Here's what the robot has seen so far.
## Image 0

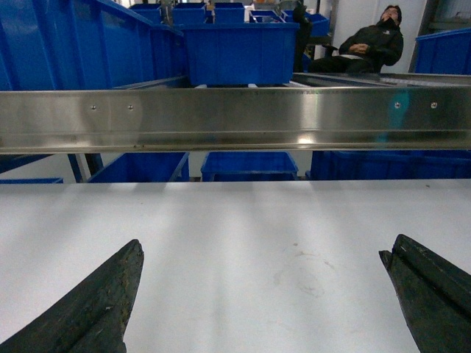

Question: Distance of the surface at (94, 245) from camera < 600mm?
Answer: yes

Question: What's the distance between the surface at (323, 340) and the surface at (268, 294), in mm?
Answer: 74

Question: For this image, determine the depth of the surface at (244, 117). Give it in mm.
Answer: 466

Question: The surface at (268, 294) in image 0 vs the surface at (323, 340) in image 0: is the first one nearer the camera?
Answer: no

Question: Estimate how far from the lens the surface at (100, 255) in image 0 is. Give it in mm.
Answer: 400

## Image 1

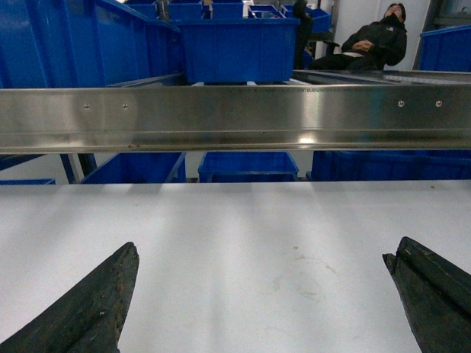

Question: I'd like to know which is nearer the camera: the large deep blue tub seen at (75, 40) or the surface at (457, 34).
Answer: large deep blue tub seen at (75, 40)

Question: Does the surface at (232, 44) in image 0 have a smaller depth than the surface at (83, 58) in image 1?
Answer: no

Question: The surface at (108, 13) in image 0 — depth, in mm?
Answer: 546

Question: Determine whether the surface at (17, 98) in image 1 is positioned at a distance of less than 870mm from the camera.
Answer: yes

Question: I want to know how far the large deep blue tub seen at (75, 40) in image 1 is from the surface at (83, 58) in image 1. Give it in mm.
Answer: 30

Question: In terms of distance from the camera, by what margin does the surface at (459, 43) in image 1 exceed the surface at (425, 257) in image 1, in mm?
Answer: 999

